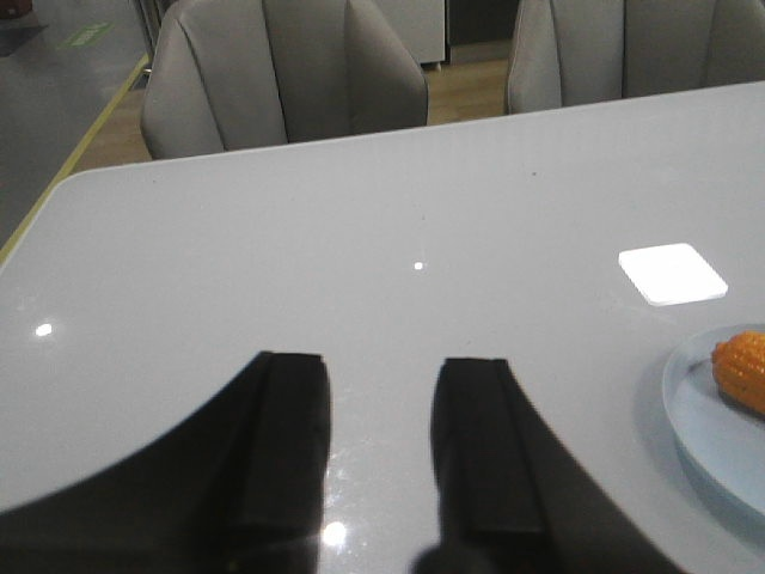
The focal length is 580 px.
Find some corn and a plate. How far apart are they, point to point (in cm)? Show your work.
Corn: pixel (739, 358), depth: about 40.9 cm
Plate: pixel (721, 435), depth: about 40.1 cm
Gap across the image: about 5.4 cm
Depth gap = 40.9 - 40.1 = 0.8 cm
Total distance = sqrt(gap across the image^2 + depth gap^2) = sqrt(5.4^2 + 0.8^2) = 5.5 cm
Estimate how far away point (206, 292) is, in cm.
58.4
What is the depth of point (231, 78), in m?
1.040
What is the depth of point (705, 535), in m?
0.350
